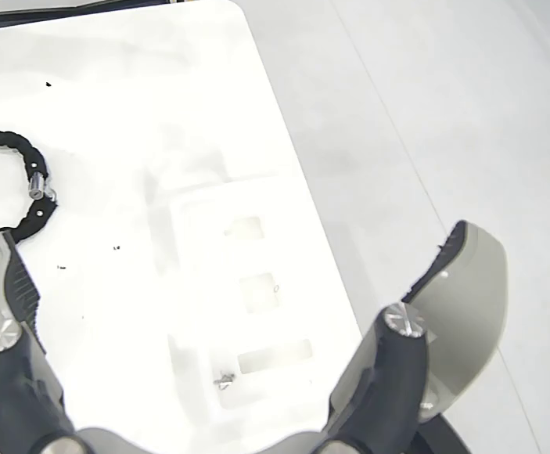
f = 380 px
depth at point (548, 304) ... 52.9 inches.
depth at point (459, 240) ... 3.9 inches.
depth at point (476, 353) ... 3.3 inches.
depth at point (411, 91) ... 60.9 inches.
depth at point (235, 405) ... 17.8 inches.
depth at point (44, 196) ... 19.4 inches.
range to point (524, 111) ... 64.1 inches.
